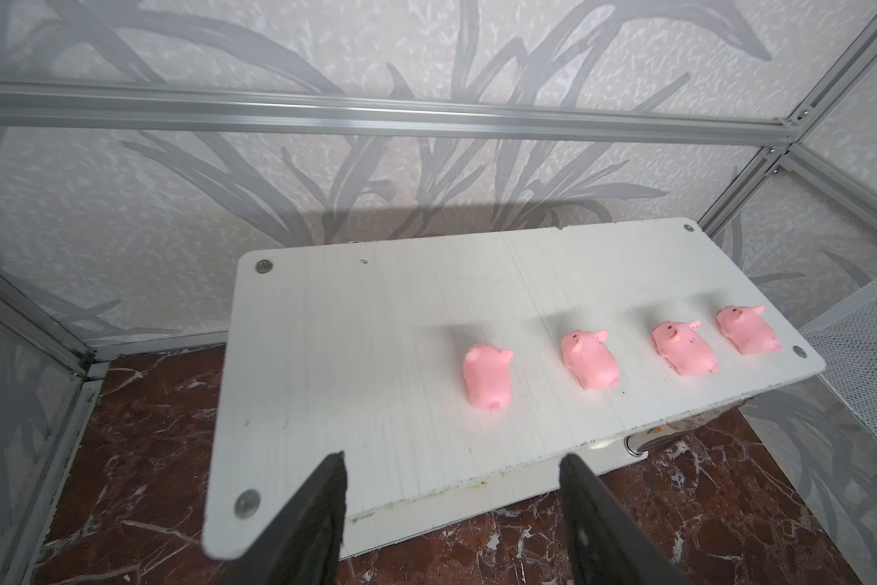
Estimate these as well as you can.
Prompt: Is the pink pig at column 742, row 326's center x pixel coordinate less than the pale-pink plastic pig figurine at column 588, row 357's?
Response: no

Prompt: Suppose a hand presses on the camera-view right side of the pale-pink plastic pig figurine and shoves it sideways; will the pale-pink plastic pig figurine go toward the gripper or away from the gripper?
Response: toward the gripper

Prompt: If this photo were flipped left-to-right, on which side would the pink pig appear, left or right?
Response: left

